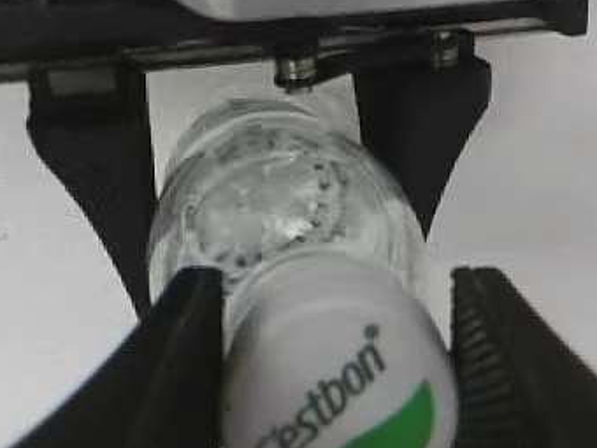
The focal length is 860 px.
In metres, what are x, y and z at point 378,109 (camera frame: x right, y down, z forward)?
(0.018, -0.026, 0.192)

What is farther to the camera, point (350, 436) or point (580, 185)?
point (580, 185)

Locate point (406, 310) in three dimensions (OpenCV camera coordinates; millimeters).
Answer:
(12, 10, 99)

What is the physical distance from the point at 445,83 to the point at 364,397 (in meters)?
0.096

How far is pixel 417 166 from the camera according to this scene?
0.184 meters

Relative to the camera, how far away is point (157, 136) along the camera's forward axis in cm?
26.4

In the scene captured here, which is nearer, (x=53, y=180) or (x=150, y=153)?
(x=150, y=153)

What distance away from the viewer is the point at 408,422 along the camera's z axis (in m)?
0.098

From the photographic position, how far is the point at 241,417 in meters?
0.099

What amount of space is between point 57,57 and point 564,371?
11.7cm

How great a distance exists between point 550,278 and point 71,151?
182mm

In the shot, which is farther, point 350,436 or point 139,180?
point 139,180

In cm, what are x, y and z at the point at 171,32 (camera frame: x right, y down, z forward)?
(-2.3, -3.5, 15.6)

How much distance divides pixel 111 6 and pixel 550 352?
4.04 inches

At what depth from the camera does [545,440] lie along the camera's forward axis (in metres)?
0.078

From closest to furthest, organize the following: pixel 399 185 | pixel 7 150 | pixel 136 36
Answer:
1. pixel 136 36
2. pixel 399 185
3. pixel 7 150

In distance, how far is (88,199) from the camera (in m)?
0.170

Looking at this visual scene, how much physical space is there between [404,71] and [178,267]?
6.3cm

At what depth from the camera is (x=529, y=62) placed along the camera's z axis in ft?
0.897

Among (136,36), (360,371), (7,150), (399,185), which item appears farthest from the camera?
(7,150)

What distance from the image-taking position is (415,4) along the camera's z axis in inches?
4.13

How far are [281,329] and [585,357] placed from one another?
0.227 meters

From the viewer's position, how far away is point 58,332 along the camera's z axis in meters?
0.279
